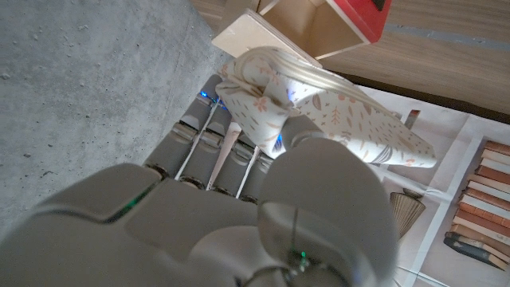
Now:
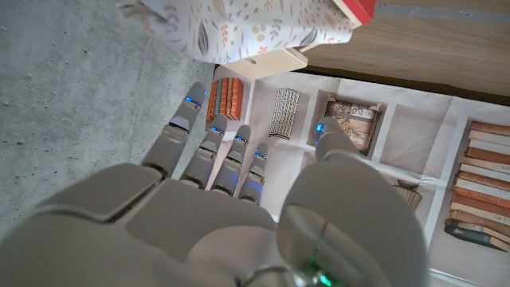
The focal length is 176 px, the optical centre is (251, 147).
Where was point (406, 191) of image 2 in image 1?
[410, 200]
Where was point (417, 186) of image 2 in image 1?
[421, 197]
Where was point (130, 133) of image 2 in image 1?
[163, 117]
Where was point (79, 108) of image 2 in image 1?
[128, 91]
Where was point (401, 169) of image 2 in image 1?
[407, 178]
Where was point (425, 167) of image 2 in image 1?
[432, 179]
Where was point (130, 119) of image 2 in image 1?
[164, 105]
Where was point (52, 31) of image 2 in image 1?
[117, 28]
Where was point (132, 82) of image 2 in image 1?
[169, 73]
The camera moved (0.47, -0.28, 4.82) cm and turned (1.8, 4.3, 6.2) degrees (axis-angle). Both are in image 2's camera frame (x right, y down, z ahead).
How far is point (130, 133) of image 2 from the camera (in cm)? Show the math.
In image 1: (163, 117)
Lens distortion: small
With the camera's turn undone = (163, 117) rotated by (-1.8, -4.3, -6.2) degrees = (144, 132)
Disparity in x = 144 - 130 = 14 px
Pixels from centre = 144 - 251 = -107 px
Depth = (focal length * move right - pixels from centre * move ahead) / disparity = (176 * 0.47 - (-107) * 4.82) / 14 = (82.72 - (-515.74)) / 14 = 598.46 / 14 = 42.7 cm
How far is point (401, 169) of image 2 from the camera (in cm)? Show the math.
In image 1: (407, 178)
Lens distortion: small
With the camera's turn undone = (407, 178) rotated by (-1.8, -4.3, -6.2) degrees = (388, 166)
Disparity in x = 388 - 401 = -13 px
Pixels from centre = 388 - 251 = 137 px
Depth = (focal length * move right - pixels from centre * move ahead) / disparity = (176 * 0.47 - 137 * 4.82) / (-13) = (82.72 - 660.34) / (-13) = -577.62 / (-13) = 44.4 cm
